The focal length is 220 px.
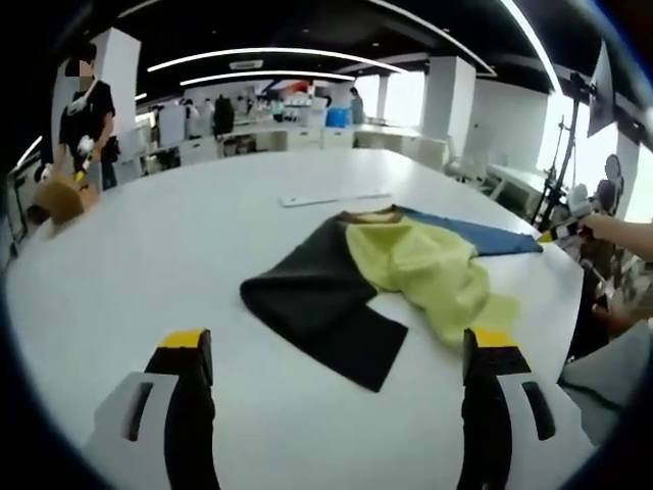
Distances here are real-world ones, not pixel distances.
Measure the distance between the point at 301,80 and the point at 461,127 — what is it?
4.340 metres

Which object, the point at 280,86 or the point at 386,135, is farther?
the point at 280,86

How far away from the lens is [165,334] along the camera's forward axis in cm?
19.1

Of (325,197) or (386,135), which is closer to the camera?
(325,197)

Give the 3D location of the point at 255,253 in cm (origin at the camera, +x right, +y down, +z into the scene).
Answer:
(-13.0, 2.0, 33.5)

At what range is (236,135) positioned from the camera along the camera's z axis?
1.902 meters

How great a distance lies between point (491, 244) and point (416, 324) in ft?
1.003

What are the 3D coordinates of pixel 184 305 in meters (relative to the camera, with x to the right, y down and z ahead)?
(-0.205, 0.087, 0.231)

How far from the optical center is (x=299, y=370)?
0.629 feet

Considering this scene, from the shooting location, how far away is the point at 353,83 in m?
5.187

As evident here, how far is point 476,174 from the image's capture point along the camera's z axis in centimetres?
283.8

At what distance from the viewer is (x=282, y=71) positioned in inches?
173.45

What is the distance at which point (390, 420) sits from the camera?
0.476 feet

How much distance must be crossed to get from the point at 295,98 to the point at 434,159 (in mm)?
4148

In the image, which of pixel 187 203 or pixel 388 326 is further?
pixel 187 203

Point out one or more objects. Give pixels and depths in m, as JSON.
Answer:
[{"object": "white table", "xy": [154, 264], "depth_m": 0.283}, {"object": "garment", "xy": [408, 264], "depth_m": 0.275}]

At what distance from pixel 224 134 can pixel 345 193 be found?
1.984 m

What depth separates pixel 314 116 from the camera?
216.4 cm
